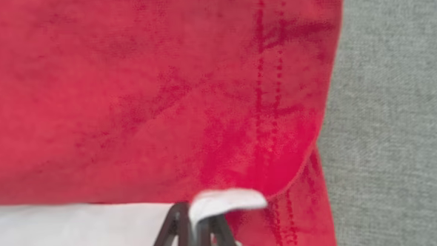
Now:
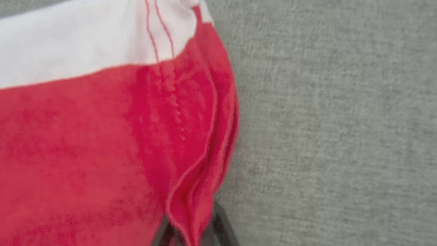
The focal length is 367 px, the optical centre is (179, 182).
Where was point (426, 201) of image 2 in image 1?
out of view
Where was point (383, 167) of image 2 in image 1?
out of view
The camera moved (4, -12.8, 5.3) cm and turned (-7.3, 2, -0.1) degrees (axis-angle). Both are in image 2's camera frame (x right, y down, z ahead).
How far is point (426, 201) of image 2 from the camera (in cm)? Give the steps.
Match in image 1: out of view, so can't triangulate
Estimated depth ≈ 9.9 cm
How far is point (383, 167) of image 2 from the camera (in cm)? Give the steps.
Match in image 1: out of view, so can't triangulate
Estimated depth ≈ 10.4 cm
